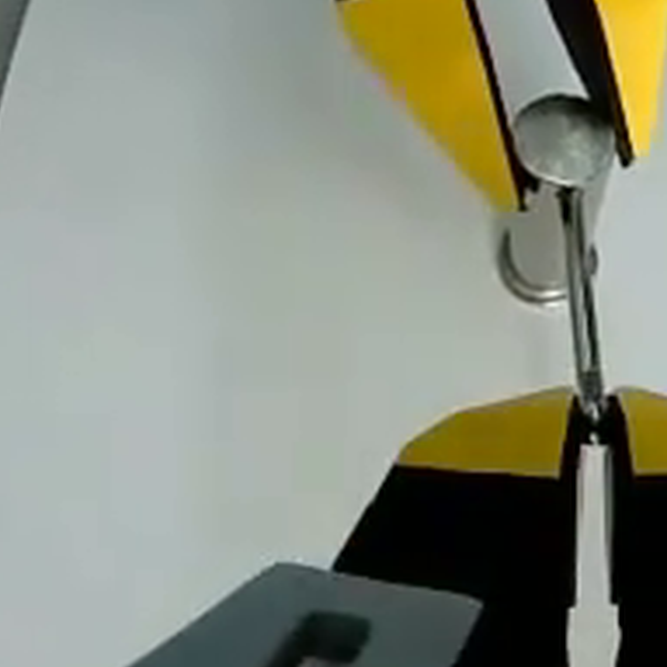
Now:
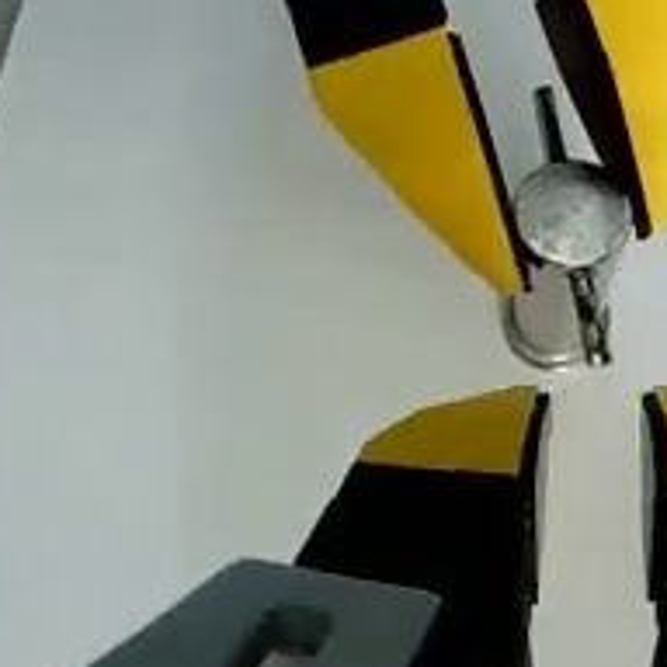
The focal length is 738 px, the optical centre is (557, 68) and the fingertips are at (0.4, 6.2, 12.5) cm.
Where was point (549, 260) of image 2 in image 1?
[543, 180]
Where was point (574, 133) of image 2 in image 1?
[565, 70]
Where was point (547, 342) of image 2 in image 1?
[539, 279]
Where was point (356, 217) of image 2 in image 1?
[368, 153]
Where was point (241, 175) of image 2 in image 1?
[258, 119]
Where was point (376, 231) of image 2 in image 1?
[386, 166]
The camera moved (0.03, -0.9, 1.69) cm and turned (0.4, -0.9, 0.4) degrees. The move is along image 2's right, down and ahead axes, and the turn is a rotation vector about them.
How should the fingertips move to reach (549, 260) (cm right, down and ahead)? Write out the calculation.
Match in image 1: (543, 180)
Lens distortion: small
With the camera's turn undone = (543, 180) rotated by (-0.4, 0.9, -0.4) degrees = (555, 185)
Parallax in y = 185 - 260 = -75 px
Pixels from centre = 185 - 68 = 117 px
Depth = (focal length * move down - pixels from centre * move ahead) / parallax = (738 * (-0.9) - 117 * 1.69) / (-75) = (-664.2 - 197.73) / (-75) = -861.93 / (-75) = 11.5 cm
Right of the camera = (x - centre x) * depth / focal length = (549 - 557) * 11.5 / 738 = -0.1 cm
Down from the camera = (y - centre y) * depth / focal length = (260 - 68) * 11.5 / 738 = 3.0 cm
From the fingertips = (right, down, depth) - fingertips = (-0.1, 3.0, 11.5) - (0.4, 6.2, 12.5) = (-0.5, -3.2, -1.0) cm
Is that point where the fingertips would close? no
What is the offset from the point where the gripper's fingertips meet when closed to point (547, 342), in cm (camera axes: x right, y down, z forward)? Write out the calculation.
Match in image 1: (539, 279)
Lens distortion: too large to triangulate
Estimated depth: about 16.1 cm
Right of the camera: about -0.2 cm
Down from the camera: about 6.3 cm
From the fingertips = (right, down, depth) - fingertips = (-0.2, 6.3, 16.1) - (0.4, 6.2, 12.5) = (-0.6, 0.1, 3.6) cm
Is that point where the fingertips would close? no
